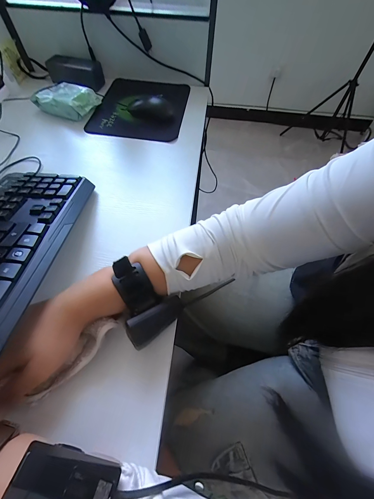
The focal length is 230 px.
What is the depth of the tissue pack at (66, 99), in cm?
52.6
